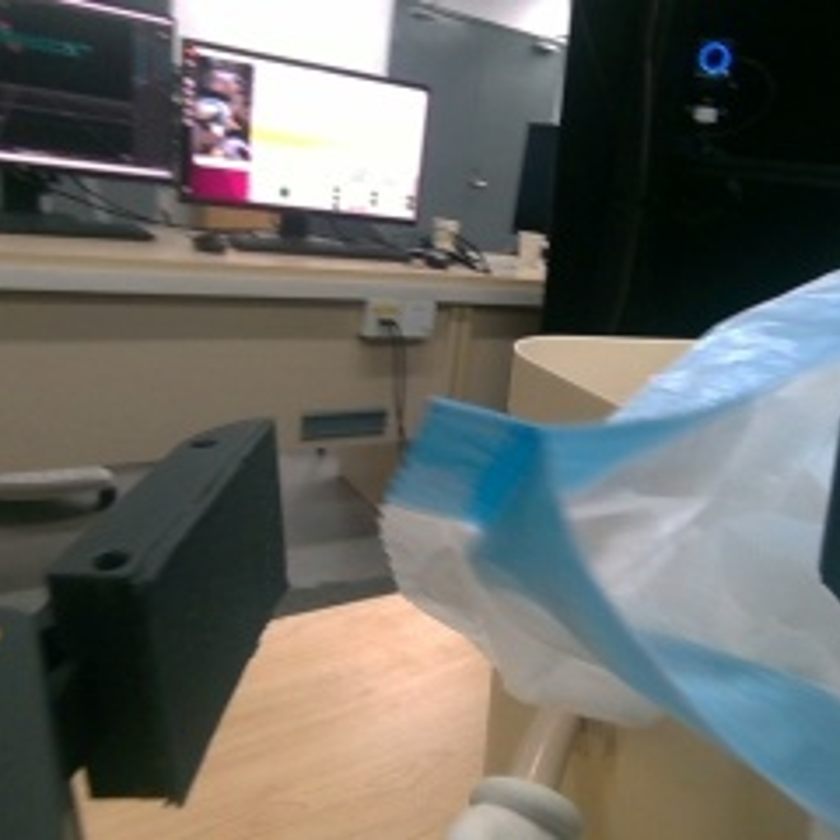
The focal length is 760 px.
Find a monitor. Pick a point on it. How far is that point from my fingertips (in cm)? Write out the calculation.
Where the fingertips would meet: pixel (542, 469), depth: about 11.4 cm
Monitor: pixel (302, 131), depth: about 179.0 cm
Forward = object depth - fingertip depth = 179.0 - 11.4 = 167.6 cm
Right of the fingertips: about -42.3 cm
Down from the fingertips: about -68.7 cm
Straight-line distance = sqrt(forward^2 + right^2 + down^2) = sqrt(167.6^2 + (-42.3)^2 + (-68.7)^2) = 186.0 cm
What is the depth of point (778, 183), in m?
1.421
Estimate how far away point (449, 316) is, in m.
1.763
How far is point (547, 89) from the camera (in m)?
4.986
